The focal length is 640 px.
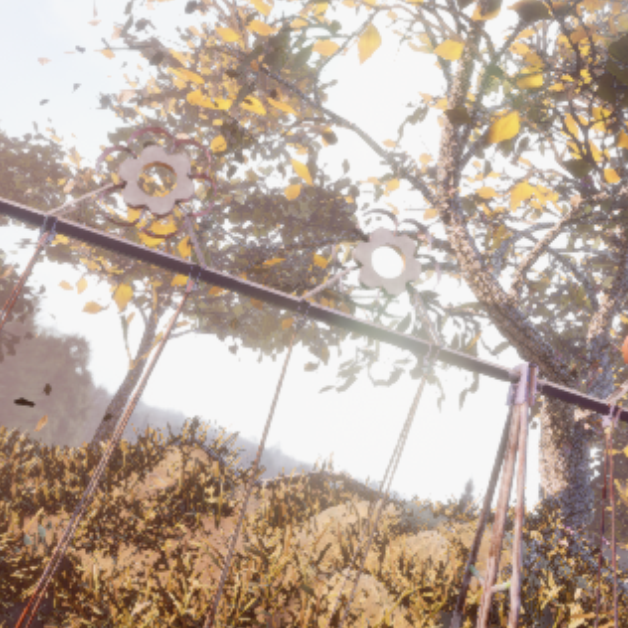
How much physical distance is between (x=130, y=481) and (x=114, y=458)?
2.87 ft

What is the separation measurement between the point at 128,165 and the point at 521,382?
4.58 metres

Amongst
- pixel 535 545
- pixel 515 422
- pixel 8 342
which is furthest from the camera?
pixel 8 342

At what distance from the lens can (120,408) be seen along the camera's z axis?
41.8m

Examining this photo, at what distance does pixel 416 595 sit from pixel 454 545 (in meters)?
2.04

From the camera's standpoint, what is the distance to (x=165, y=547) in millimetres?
17043

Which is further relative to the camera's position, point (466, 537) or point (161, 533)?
point (161, 533)

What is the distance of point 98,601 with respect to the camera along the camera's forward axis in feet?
53.9

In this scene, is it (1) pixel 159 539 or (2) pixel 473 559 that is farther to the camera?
(1) pixel 159 539

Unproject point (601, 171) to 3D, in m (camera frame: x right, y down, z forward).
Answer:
(7.91, -3.92, 16.29)

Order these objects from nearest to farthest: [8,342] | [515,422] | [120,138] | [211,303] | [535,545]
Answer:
1. [515,422]
2. [535,545]
3. [120,138]
4. [8,342]
5. [211,303]

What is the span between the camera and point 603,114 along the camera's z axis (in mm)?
14909

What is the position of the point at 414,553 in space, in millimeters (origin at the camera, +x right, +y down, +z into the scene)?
(2540, 5585, 16263)

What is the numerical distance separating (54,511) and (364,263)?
16.3m

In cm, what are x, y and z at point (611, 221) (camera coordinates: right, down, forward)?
(1025, -321, 2061)

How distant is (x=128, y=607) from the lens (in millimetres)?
15323

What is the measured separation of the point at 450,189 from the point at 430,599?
11147 millimetres

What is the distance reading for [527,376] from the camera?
21.5ft

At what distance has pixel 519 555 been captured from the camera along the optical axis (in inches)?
230

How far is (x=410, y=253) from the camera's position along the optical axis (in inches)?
265

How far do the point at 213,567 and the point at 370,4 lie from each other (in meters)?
15.4

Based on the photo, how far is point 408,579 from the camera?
14316 millimetres

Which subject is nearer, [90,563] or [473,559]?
[473,559]
